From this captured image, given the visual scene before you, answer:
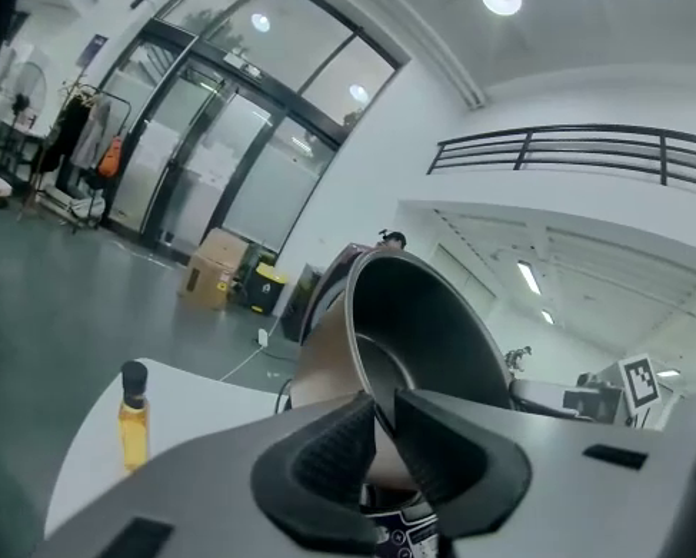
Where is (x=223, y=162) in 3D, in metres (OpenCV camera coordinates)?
(-1.667, -1.512, 2.513)

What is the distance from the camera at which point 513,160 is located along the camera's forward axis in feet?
6.205

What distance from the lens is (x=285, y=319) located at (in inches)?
107.04

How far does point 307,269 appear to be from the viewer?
2691mm

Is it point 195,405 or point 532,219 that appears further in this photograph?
point 532,219

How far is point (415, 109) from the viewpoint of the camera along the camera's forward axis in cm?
287.0

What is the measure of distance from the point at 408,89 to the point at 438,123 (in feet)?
2.567

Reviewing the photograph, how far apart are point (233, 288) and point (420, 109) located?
393.6 cm

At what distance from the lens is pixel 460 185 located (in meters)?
2.319

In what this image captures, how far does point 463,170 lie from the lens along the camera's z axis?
255.8cm

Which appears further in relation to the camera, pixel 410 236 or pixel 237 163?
pixel 410 236

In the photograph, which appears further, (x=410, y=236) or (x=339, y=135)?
(x=410, y=236)

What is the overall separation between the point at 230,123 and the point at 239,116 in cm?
14.6

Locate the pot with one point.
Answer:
(422,326)

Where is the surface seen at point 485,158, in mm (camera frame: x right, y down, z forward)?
(1789, -1656, 2315)

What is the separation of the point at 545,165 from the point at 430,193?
1.478 meters

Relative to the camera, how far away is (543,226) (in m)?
1.786

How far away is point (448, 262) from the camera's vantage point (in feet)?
13.822
